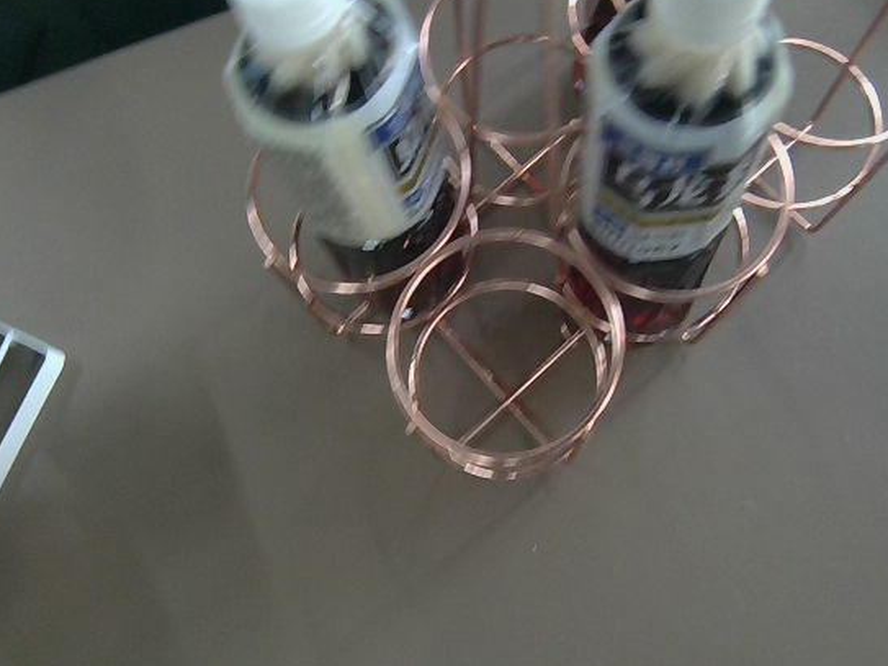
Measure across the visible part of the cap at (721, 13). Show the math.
Real span ~ 3.2 cm
Endpoints: (648, 13), (764, 13)
Span in the image = 764 - 648 = 116 px
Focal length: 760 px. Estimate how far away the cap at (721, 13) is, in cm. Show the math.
Depth = focal length * real span / span in the image = 760 * 3.2 / 116 = 21.0 cm
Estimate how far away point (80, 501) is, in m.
0.375
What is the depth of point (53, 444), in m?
0.380
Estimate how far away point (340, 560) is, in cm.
37.1
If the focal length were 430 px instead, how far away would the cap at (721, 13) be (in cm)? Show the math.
Depth = focal length * real span / span in the image = 430 * 3.2 / 116 = 11.9 cm
